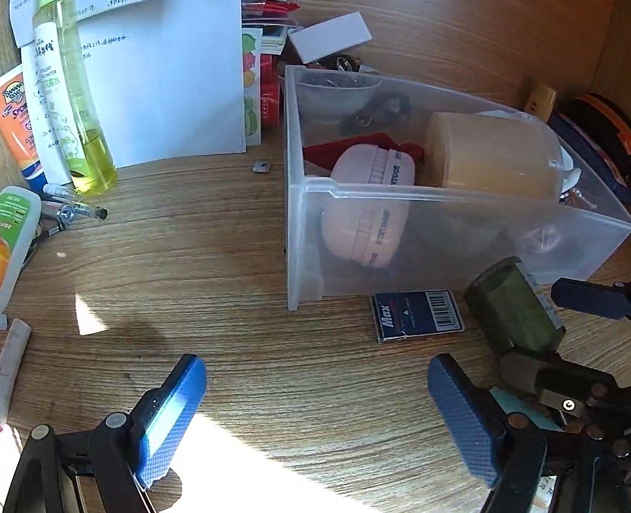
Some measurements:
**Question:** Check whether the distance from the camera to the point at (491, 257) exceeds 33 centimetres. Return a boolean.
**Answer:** False

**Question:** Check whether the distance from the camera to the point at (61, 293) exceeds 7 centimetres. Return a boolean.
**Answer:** True

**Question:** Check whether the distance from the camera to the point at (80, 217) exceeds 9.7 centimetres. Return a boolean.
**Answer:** True

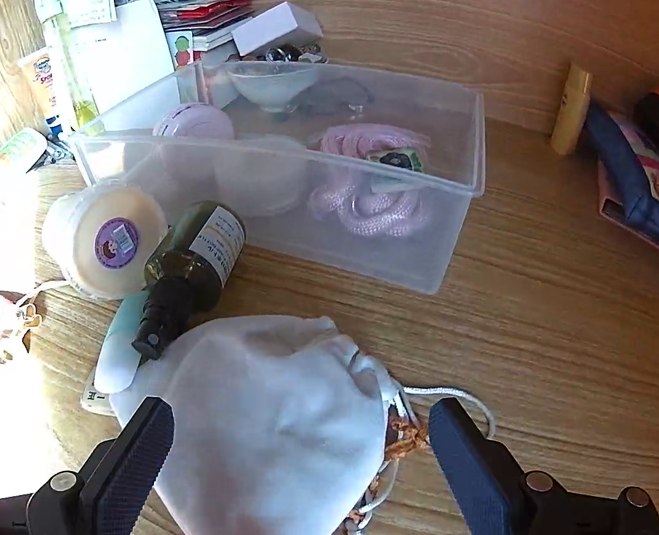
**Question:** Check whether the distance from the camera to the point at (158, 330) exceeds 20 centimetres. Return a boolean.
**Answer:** False

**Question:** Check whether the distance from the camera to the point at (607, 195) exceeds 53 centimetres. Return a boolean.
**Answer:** False

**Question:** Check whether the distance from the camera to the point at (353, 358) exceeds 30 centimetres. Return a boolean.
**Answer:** False

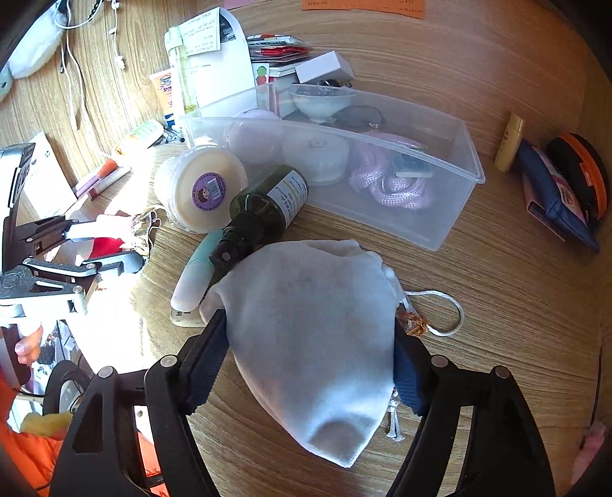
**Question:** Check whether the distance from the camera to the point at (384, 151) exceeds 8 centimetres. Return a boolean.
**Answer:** True

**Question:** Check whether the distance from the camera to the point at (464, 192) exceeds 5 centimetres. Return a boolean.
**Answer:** True

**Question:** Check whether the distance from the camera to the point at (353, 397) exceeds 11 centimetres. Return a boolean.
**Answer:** False

